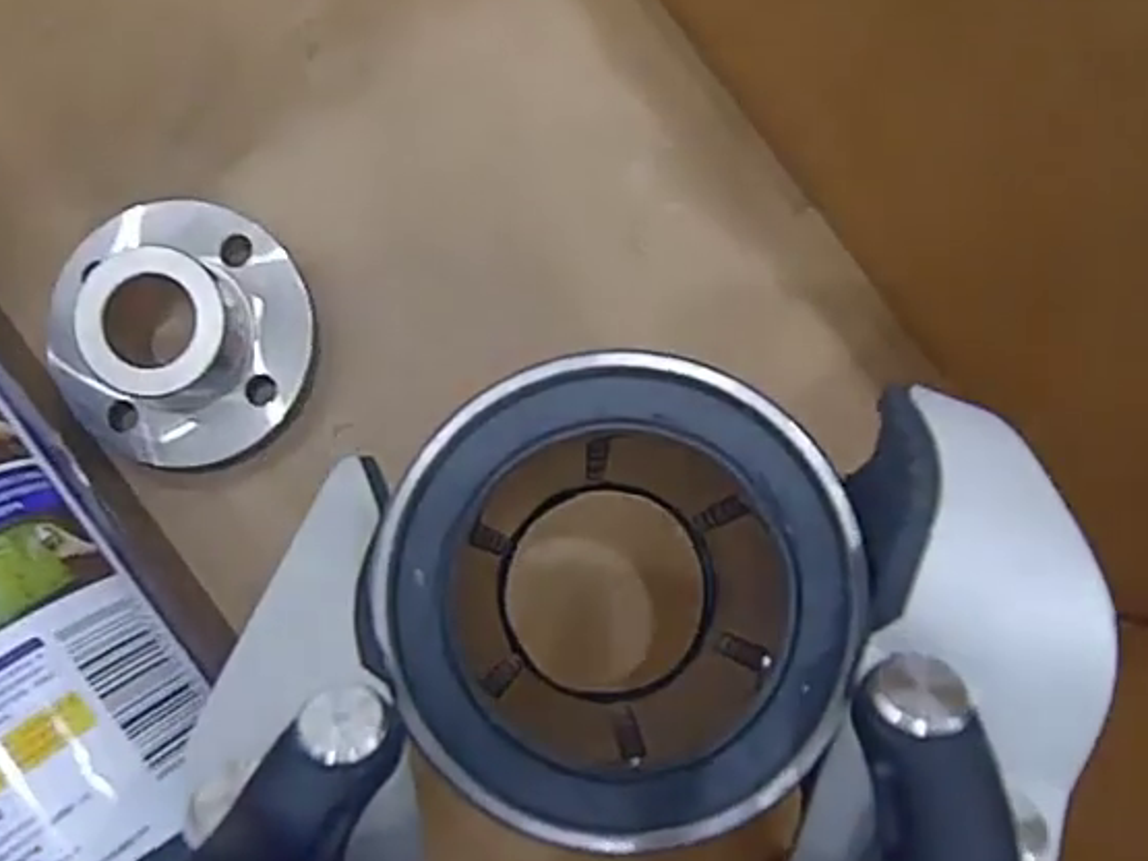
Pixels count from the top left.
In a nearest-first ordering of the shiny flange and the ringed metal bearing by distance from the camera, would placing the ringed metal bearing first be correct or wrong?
correct

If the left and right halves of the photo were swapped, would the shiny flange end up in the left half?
no

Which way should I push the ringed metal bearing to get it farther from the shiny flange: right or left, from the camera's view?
right

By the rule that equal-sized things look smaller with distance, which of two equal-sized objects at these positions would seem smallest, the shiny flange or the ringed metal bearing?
the shiny flange

